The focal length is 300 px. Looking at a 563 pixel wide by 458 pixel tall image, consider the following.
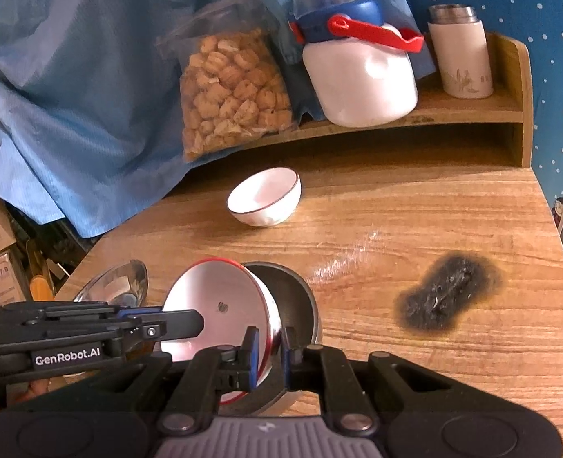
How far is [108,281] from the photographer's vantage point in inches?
13.26

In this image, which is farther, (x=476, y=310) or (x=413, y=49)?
(x=413, y=49)

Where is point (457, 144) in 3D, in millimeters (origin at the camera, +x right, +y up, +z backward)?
(219, 109, -323)

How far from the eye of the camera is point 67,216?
0.465 metres

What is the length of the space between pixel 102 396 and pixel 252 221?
26.9cm

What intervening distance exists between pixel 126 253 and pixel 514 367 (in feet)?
1.620

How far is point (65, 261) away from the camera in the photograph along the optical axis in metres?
0.661

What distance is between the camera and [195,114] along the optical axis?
1.154 feet

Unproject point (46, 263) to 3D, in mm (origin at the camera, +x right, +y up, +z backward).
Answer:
(-717, -85, -718)

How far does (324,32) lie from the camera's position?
0.238 metres

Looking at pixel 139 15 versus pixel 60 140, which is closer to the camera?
pixel 139 15

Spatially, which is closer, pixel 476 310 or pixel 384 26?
pixel 476 310

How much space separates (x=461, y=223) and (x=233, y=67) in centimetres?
29.0

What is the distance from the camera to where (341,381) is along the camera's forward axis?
69 mm

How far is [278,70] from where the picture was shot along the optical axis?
1.118 ft

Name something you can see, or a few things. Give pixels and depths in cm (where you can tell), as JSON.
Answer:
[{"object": "red-rimmed white bowl", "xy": [219, 300], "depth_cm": 17.0}, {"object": "round steel dish", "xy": [297, 300]}, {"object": "shiny steel bowl", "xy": [117, 284], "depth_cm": 33.1}]

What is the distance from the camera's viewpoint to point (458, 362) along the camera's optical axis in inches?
5.97

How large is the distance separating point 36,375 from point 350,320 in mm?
199
